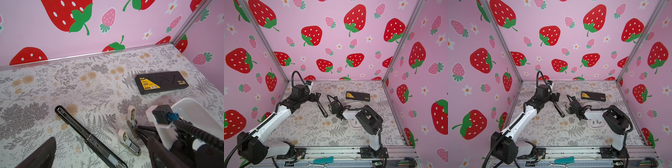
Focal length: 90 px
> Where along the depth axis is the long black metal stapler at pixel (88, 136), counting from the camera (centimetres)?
It's 28.8 centimeters away.
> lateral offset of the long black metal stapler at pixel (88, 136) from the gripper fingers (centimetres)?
4.1 centimeters to the left to line up with the long black metal stapler at pixel (88, 136).
